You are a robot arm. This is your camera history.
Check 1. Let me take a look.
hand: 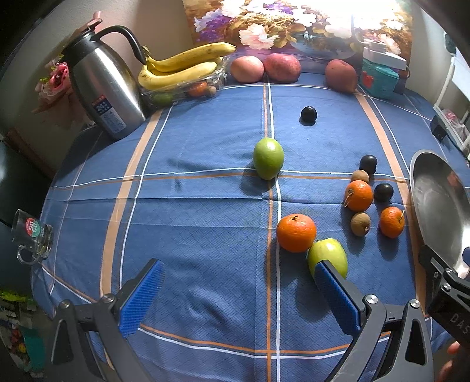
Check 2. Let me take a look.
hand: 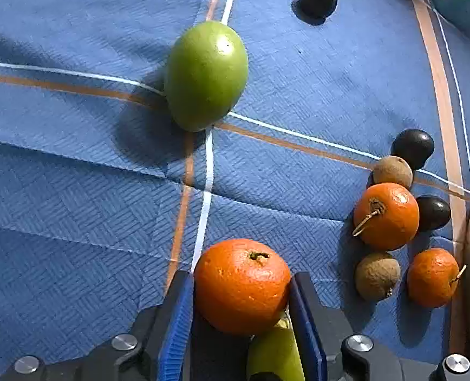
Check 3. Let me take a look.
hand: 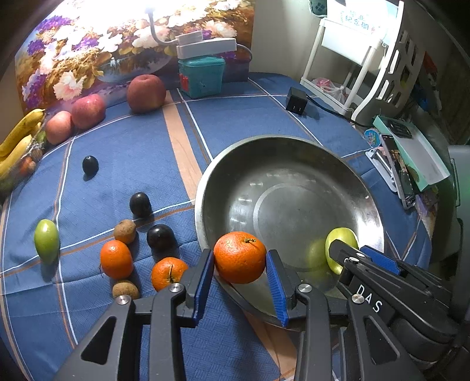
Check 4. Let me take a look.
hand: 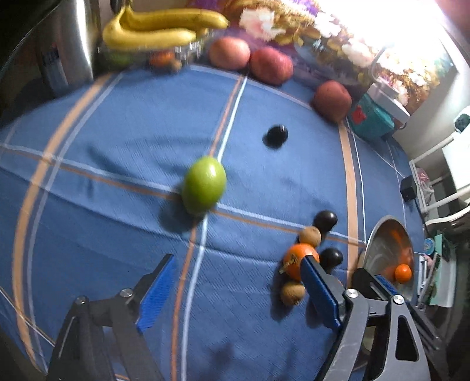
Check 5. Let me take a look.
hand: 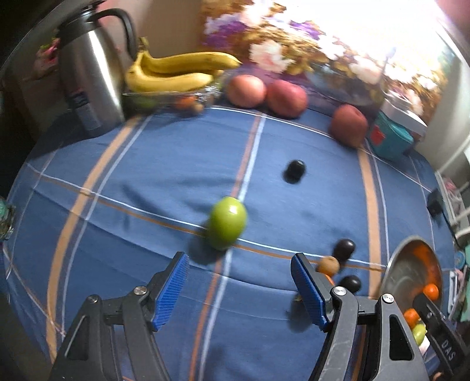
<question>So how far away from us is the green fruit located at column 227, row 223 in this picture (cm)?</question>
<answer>16.6 centimeters</answer>
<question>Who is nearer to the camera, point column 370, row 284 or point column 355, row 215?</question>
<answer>Point column 370, row 284</answer>
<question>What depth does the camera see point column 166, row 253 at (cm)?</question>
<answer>17.8 centimeters</answer>
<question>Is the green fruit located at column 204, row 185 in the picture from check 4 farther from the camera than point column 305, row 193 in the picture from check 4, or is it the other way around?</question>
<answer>Point column 305, row 193 in the picture from check 4</answer>
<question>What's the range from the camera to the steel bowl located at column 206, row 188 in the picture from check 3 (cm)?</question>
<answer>16.8 centimeters</answer>
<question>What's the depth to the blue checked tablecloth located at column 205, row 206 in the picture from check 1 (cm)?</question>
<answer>21.4 centimeters</answer>
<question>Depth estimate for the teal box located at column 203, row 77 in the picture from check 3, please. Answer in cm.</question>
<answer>27.3 centimeters</answer>
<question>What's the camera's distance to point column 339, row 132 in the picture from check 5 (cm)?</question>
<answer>26.8 centimeters</answer>
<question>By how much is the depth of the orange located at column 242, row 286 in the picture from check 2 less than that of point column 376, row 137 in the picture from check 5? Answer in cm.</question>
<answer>16.3 centimeters</answer>
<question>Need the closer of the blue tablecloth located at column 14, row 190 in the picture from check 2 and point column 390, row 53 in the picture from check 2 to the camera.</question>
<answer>The blue tablecloth located at column 14, row 190 in the picture from check 2</answer>
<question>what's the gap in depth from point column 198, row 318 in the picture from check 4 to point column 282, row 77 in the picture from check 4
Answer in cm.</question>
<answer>10.3 centimeters</answer>
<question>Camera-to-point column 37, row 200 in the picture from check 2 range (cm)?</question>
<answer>12.2 centimeters</answer>
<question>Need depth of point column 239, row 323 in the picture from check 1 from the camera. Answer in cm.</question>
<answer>15.4 centimeters</answer>
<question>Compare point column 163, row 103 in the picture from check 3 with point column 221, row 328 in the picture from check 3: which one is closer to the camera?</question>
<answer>Point column 221, row 328 in the picture from check 3</answer>
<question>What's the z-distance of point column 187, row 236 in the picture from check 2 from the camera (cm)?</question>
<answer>14.2 centimeters</answer>
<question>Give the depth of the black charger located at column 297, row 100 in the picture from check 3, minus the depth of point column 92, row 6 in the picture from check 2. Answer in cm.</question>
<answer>15.7 centimeters</answer>
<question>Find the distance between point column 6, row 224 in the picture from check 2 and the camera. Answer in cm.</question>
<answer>11.4 centimeters</answer>
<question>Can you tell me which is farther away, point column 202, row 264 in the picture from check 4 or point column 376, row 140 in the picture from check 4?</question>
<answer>Point column 376, row 140 in the picture from check 4</answer>
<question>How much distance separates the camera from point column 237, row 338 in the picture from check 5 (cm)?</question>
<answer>14.4 centimeters</answer>
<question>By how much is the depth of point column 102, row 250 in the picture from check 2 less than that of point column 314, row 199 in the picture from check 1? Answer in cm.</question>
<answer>7.1 centimeters</answer>
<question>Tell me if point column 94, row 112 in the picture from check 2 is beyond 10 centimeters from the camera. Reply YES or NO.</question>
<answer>YES</answer>
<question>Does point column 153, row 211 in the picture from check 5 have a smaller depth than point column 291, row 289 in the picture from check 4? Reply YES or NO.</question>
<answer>NO</answer>
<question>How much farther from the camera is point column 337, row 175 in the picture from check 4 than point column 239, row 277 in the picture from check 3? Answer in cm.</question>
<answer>12.6 centimeters</answer>
